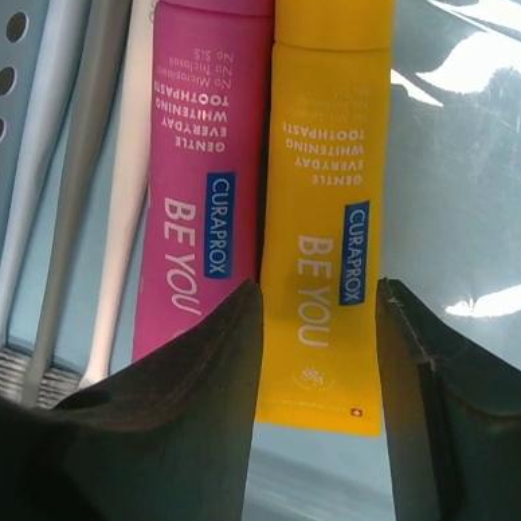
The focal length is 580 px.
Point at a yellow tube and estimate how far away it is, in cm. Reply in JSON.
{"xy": [320, 390], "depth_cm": 18.6}
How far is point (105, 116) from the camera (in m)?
0.169
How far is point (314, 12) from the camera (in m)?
0.132
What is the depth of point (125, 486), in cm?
5.3
